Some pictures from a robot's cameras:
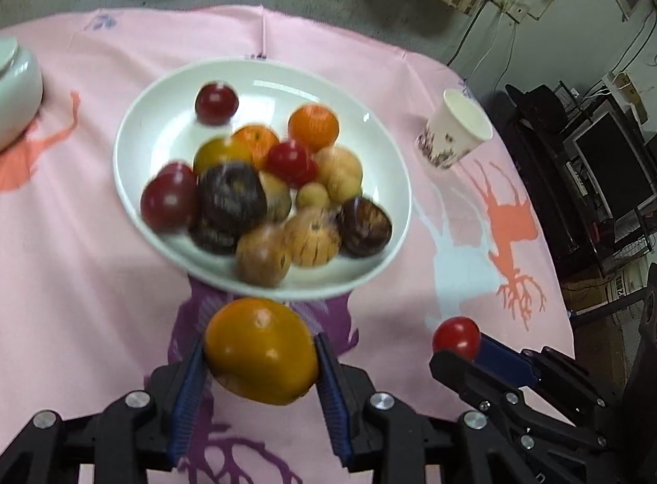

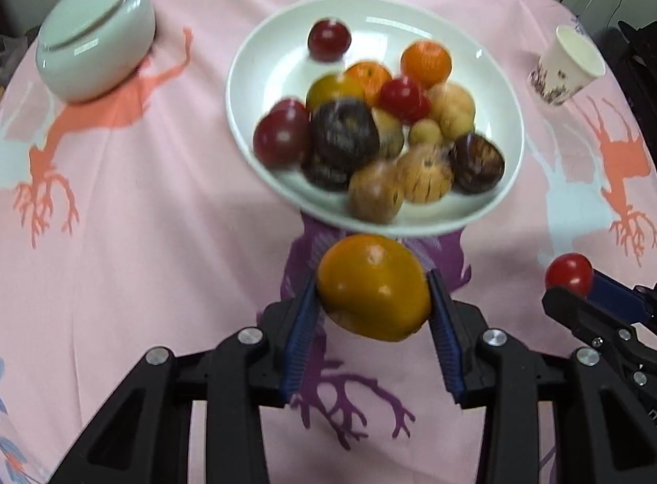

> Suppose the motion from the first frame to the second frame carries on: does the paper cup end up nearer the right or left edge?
right
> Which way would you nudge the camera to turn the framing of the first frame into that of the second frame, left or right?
left
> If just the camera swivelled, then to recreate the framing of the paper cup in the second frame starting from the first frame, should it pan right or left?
left
